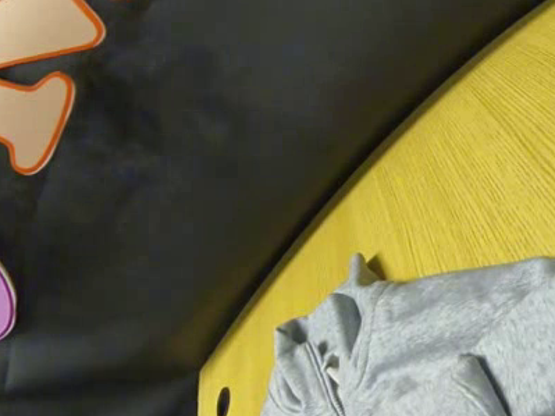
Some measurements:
<question>Can you tell me which is farther away, point x=159, y=402 or point x=299, y=263?
[A] point x=299, y=263 [B] point x=159, y=402</question>
<answer>B</answer>
<question>What's the distance from my viewpoint to point x=181, y=252?
[A] 51.9 centimeters [B] 22.9 centimeters [C] 34.4 centimeters</question>
<answer>A</answer>
<question>How far is point x=163, y=48 from where the picture was taken?
[A] 39.2 centimeters [B] 85.2 centimeters</question>
<answer>A</answer>
<question>Depth reading at point x=477, y=213?
[A] 32.0 centimeters [B] 64.6 centimeters</question>
<answer>A</answer>
<question>From this vantage point, how far off is point x=515, y=105?
[A] 9.7 centimeters [B] 34.9 centimeters [C] 18.4 centimeters [D] 66.4 centimeters</question>
<answer>B</answer>
<question>What's the depth to point x=235, y=208?
[A] 32.7 centimeters [B] 49.5 centimeters</question>
<answer>B</answer>
